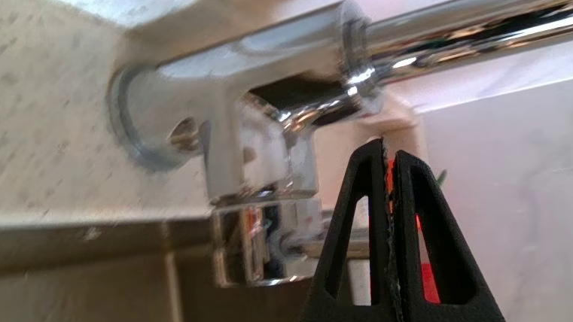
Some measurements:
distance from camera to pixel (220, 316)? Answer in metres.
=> 0.531 metres.
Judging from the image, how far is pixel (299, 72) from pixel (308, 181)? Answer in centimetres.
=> 4.8 centimetres.
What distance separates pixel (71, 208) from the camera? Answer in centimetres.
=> 20.7 centimetres.
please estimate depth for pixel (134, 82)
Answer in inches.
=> 9.5 inches.
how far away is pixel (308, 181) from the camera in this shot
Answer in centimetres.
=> 21.8 centimetres.
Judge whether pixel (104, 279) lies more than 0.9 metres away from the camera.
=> No.
